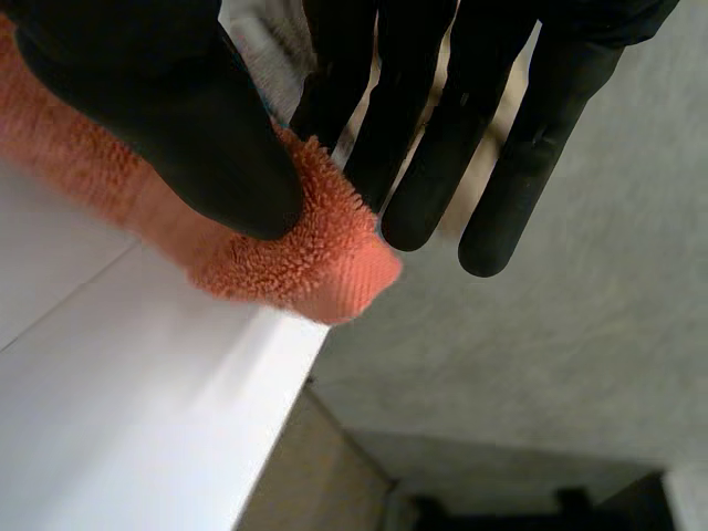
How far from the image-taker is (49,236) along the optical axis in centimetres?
17.4

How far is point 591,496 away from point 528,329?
24.55 inches

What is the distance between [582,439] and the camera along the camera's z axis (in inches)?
41.15

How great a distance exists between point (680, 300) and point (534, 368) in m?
0.313

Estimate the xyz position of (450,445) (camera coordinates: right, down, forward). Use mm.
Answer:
(281, 513, 1215)

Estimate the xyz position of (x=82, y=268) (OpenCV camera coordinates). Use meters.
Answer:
(-0.112, 0.003, 0.181)

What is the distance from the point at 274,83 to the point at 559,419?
105.4 cm

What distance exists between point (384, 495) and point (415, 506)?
0.410ft

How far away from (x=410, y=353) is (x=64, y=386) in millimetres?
928

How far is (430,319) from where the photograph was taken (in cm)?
96.4

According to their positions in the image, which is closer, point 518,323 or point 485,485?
point 518,323

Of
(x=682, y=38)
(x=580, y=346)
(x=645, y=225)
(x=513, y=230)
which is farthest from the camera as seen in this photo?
(x=580, y=346)

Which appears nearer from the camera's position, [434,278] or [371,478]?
[434,278]

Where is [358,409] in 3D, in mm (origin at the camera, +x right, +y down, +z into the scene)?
(25, 424, 1249)

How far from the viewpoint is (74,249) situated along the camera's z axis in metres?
0.181

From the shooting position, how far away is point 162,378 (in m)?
0.201

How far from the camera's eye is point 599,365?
90.0 centimetres

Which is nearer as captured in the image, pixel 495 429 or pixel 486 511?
pixel 495 429

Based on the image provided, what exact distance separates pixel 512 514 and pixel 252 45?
5.004 feet

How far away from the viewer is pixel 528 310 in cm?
87.3

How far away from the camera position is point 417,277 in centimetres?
90.6

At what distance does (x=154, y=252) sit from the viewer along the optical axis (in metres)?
0.208

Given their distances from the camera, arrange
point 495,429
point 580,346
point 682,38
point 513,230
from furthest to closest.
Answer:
1. point 495,429
2. point 580,346
3. point 682,38
4. point 513,230
